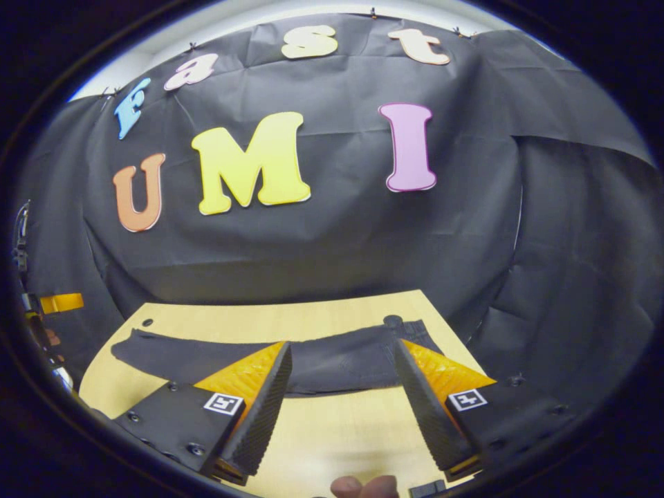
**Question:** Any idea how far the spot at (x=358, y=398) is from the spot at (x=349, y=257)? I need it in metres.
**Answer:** 0.441 metres

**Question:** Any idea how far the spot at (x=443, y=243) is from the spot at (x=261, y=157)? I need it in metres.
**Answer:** 0.636 metres

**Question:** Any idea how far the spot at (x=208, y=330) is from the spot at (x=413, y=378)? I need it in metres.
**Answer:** 0.667 metres

